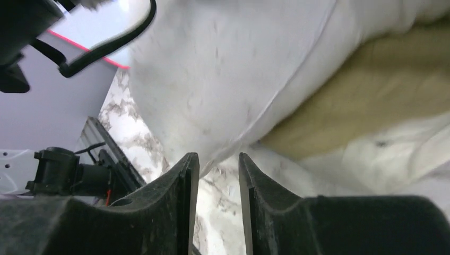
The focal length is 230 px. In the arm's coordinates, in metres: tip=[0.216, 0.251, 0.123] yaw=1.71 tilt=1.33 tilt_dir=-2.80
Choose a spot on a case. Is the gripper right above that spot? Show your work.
Case: at (366, 101)
Where the gripper would land: (293, 179)
Offset right in the picture ≈ 0.078 m
Offset up in the picture ≈ 0.053 m
Picture right, in the arm's axes = (cos(yaw), sin(yaw)) = (cos(1.71), sin(1.71)) = (-0.139, 0.990)
Picture up, in the arm's axes = (-sin(yaw), cos(yaw)) = (-0.990, -0.139)
Move = offset right × picture right + offset up × picture up = 0.078 × (-0.139, 0.990) + 0.053 × (-0.990, -0.139) = (-0.063, 0.070) m
Target = tip + move = (0.216, 0.251) + (-0.063, 0.070) = (0.153, 0.321) m
Length of the move = √((-0.063)² + 0.070²) = 0.094 m
Lined up (within 0.02 m)? 0.094 ≥ 0.02, so no
